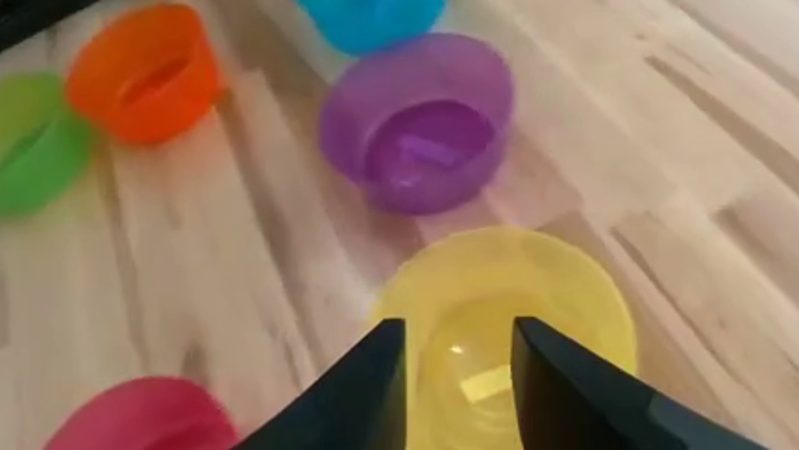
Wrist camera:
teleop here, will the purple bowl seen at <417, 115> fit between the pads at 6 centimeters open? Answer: Nope
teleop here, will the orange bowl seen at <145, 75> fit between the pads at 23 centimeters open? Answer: Yep
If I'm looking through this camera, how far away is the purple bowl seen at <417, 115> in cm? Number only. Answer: 39.8
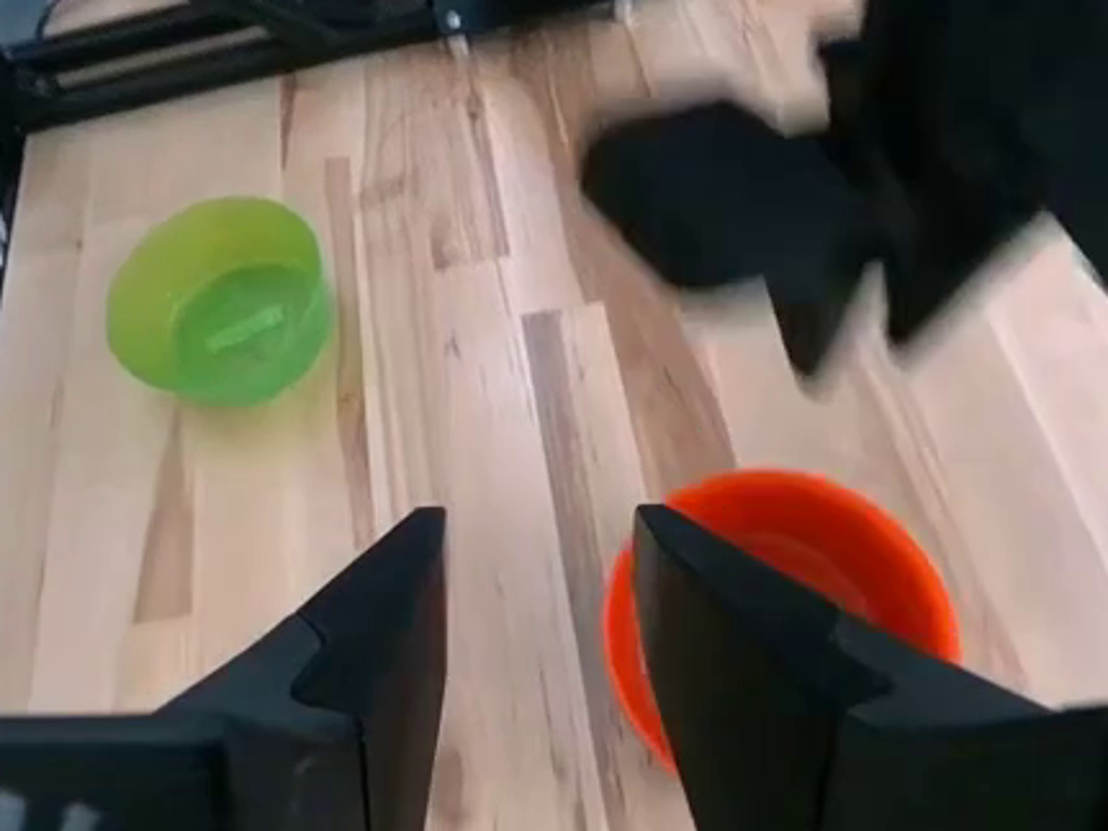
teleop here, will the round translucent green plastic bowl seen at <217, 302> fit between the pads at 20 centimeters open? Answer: Yep
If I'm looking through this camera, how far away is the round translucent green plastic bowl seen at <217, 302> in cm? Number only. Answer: 47.9
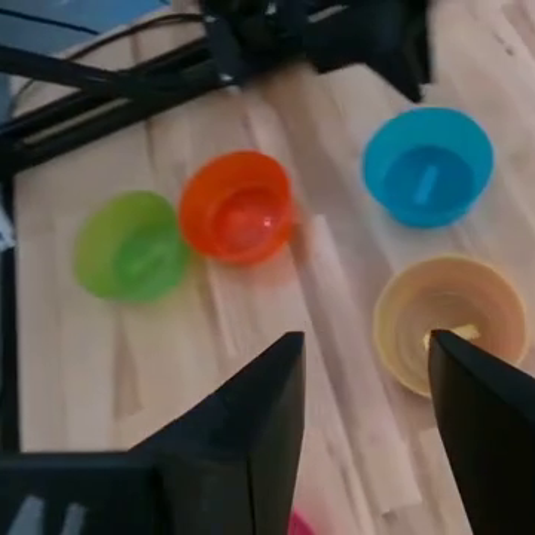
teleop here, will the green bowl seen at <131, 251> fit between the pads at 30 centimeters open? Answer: Yep
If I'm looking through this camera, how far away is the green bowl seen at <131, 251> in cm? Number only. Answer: 52.8
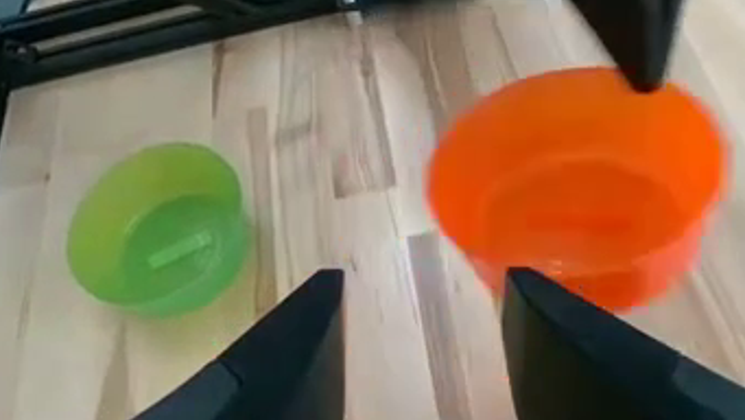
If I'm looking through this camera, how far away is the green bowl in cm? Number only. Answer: 49.6
